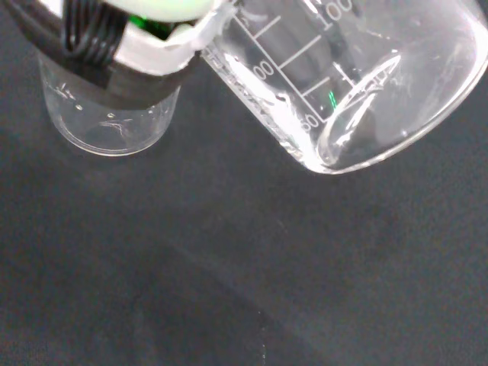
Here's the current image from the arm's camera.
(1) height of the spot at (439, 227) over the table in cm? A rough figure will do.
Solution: 0 centimetres
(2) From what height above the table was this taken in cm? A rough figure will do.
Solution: 23 centimetres
